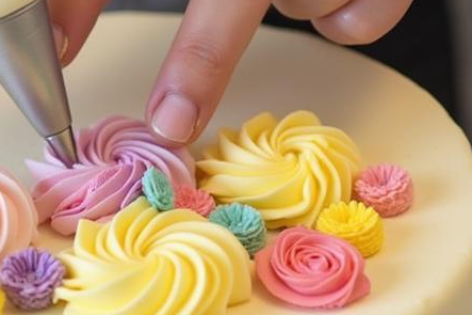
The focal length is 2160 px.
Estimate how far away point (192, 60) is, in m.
0.609
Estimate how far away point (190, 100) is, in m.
0.607
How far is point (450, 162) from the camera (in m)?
0.636
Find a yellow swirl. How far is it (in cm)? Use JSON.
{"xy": [152, 274], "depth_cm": 56.2}
